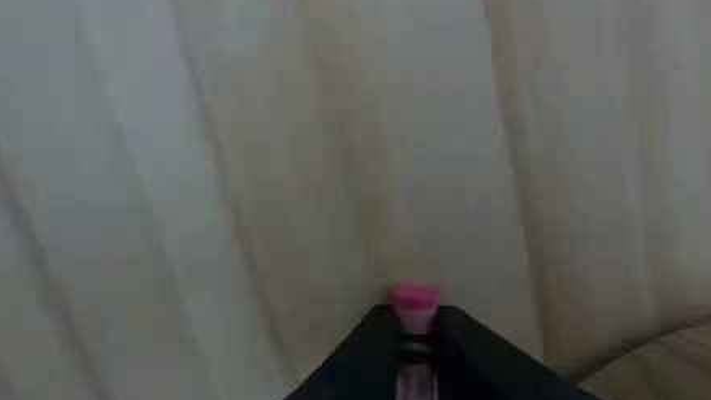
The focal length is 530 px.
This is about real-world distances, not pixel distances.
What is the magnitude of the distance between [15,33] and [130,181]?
31 mm

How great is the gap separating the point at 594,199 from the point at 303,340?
0.067m

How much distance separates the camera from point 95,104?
3.86 inches

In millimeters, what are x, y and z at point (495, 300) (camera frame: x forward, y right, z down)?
(110, 29, 21)

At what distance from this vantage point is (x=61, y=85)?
0.097 m

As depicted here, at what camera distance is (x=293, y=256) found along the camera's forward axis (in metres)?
0.105

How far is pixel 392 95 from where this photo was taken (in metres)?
0.102

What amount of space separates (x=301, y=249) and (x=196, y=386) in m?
0.037

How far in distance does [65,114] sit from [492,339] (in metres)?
0.085

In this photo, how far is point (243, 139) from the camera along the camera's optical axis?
101mm

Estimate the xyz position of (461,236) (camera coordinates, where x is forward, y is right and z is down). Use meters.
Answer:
(0.107, 0.022, 0.008)

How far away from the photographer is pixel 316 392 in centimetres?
6.7

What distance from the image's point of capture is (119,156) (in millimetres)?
100

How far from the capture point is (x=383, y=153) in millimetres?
103

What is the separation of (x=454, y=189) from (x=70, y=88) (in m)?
0.074

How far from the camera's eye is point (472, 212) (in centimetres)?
10.6

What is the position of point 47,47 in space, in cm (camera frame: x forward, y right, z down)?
(9.6, -5.4, -2.7)

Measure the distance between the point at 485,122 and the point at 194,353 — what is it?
0.244 ft
